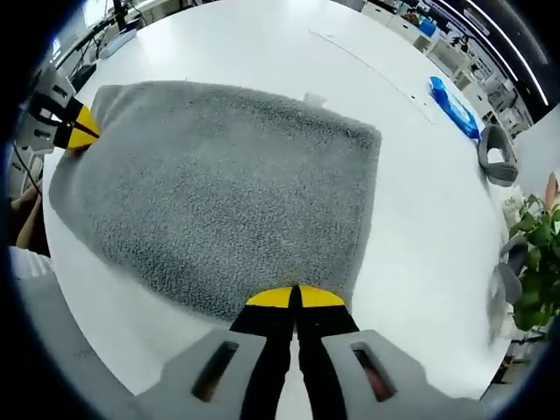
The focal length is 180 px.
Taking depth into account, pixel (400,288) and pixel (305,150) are 15.1 centimeters apart.
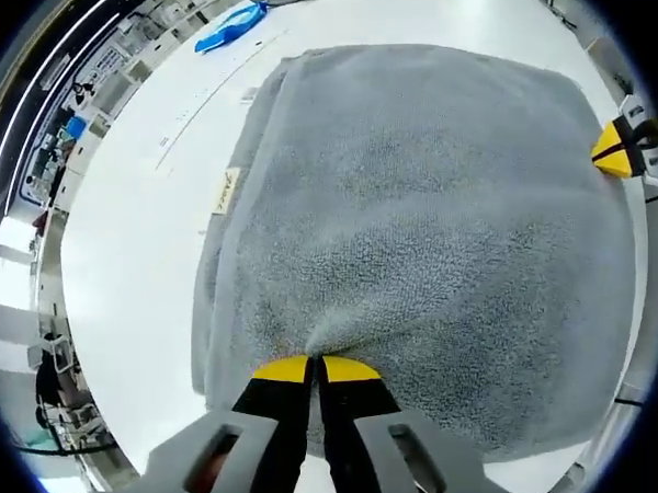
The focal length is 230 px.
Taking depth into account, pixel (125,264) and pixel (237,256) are 18.9 centimeters apart.
